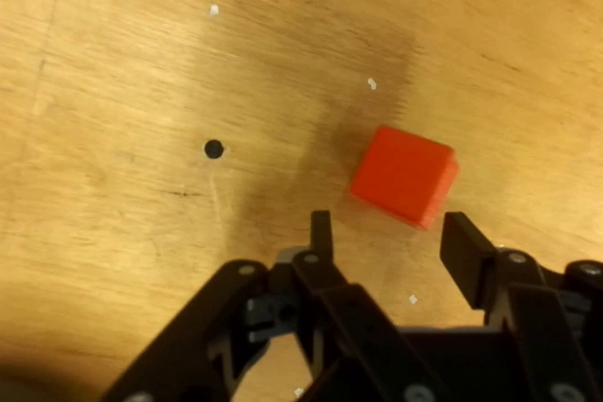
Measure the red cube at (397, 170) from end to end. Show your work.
Physical span ≈ 4.3 cm
Edges: (364, 155), (447, 193)
Apparent span = √((447 - 364)² + (193 - 155)²) = 91 px
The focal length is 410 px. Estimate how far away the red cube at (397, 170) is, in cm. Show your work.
Distance from the camera = focal length × physical span / apparent span = 410 × 4.3 / 91 = 19.4 cm
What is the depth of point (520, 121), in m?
0.229
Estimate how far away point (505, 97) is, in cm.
22.5
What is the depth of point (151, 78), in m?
0.191
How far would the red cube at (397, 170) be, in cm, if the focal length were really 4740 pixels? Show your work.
Distance from the camera = focal length × physical span / apparent span = 4740 × 4.3 / 91 = 224.0 cm
